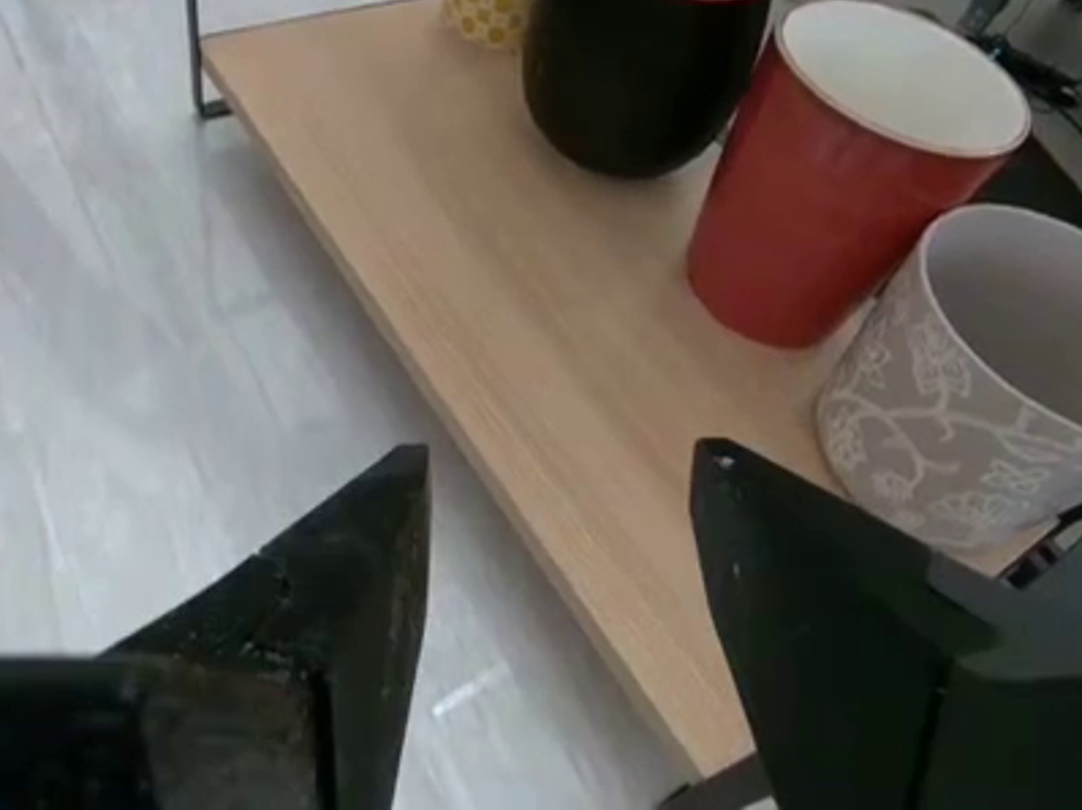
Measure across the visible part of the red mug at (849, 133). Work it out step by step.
Real span: about 13.7 cm
Edge pixels: (693, 290), (951, 32)
Apparent span = sqrt((951 - 693)^2 + (290 - 32)^2) = 365 px
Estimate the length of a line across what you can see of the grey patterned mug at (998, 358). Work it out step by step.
Real span: about 9.7 cm
Edge pixels: (933, 228), (1071, 505)
Apparent span = sqrt((1071 - 933)^2 + (505 - 228)^2) = 309 px
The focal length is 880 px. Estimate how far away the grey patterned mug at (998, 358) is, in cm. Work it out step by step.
Distance = focal length * real span / apparent span = 880 * 9.7 / 309 = 27.6 cm
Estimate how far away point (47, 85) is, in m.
0.460
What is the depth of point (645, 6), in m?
0.343
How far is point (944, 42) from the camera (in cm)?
32.4
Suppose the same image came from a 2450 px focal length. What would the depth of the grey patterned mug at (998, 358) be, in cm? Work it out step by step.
Distance = focal length * real span / apparent span = 2450 * 9.7 / 309 = 76.9 cm
